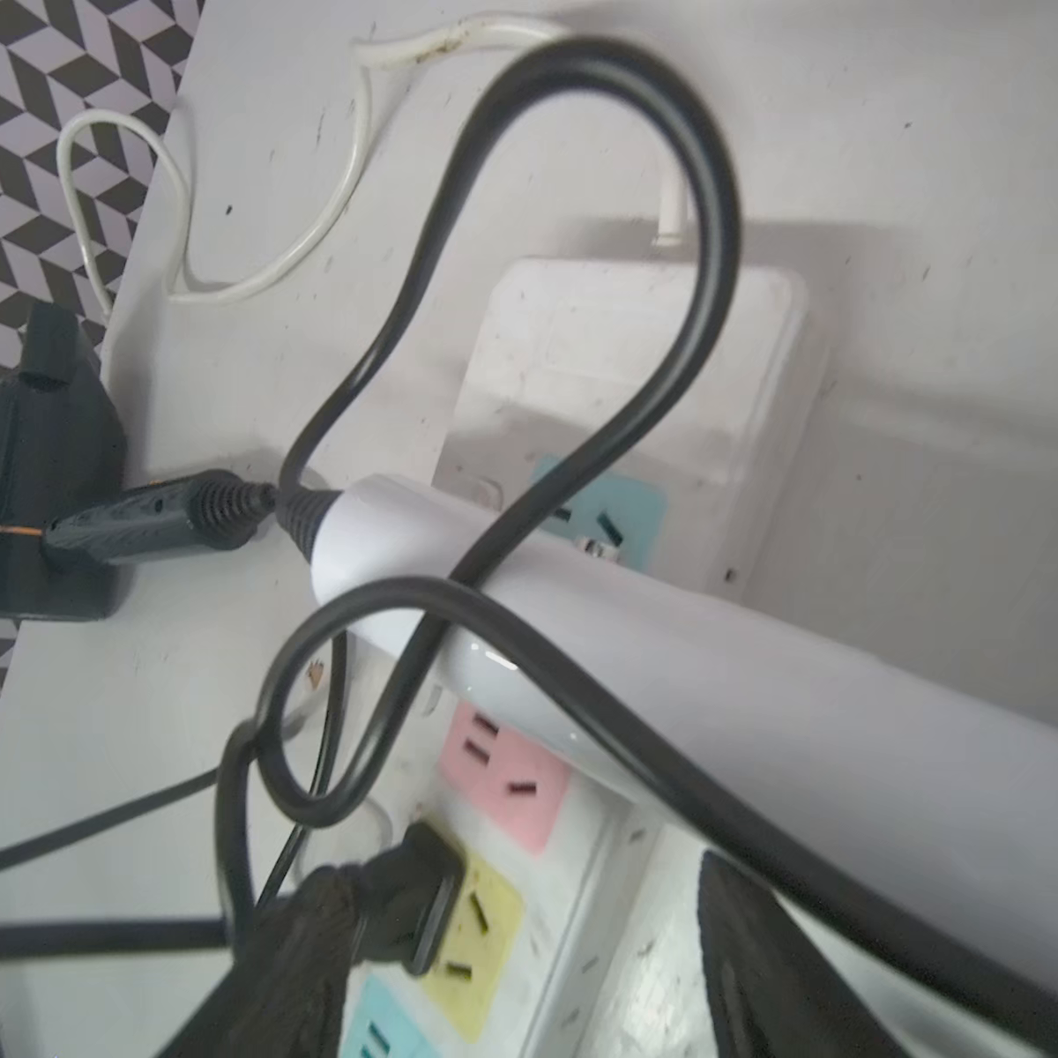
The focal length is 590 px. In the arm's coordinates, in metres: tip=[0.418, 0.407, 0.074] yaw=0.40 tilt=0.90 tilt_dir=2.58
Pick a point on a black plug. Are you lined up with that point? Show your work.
Black plug: at (414, 901)
Where the gripper would land if lowered vertically: (594, 847)
Error right in the image ≈ -0.039 m
Error up in the image ≈ -0.014 m
Image right, in the arm's axes = (cos(yaw), sin(yaw)) = (cos(0.40), sin(0.40)) = (0.921, 0.389)
Image up, in the arm's axes = (-sin(yaw), cos(yaw)) = (-0.389, 0.921)
Move = error right × image right + error up × image up = -0.039 × (0.921, 0.389) + (-0.014) × (-0.389, 0.921) = (-0.030, -0.028) m
Target = tip + move = (0.418, 0.407) + (-0.030, -0.028) = (0.388, 0.379) m
Length of the move = √((-0.030)² + (-0.028)²) = 0.041 m
Lined up (within 0.02 m)? 0.041 ≥ 0.02, so no
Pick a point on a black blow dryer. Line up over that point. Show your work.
Black blow dryer: at (35, 513)
Where the gripper would land if lowered vertically: (594, 847)
Error right in the image ≈ -0.286 m
Error up in the image ≈ 0.109 m
Image right, in the arm's axes = (cos(yaw), sin(yaw)) = (cos(0.40), sin(0.40)) = (0.921, 0.389)
Image up, in the arm's axes = (-sin(yaw), cos(yaw)) = (-0.389, 0.921)
Move = error right × image right + error up × image up = -0.286 × (0.921, 0.389) + 0.109 × (-0.389, 0.921) = (-0.306, -0.011) m
Target = tip + move = (0.418, 0.407) + (-0.306, -0.011) = (0.112, 0.396) m
Length of the move = √((-0.306)² + (-0.011)²) = 0.306 m
Lined up before moving (within 0.02 m)? 0.306 ≥ 0.02, so no
